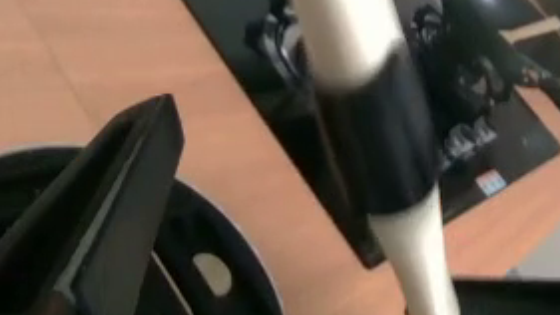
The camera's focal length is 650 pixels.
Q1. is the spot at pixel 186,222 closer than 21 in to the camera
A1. Yes.

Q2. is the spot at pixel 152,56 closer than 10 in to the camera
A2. No.

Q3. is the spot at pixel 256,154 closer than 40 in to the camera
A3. Yes.

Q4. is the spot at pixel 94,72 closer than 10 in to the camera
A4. No.

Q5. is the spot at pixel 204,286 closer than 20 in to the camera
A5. Yes.

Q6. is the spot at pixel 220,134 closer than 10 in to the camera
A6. No.

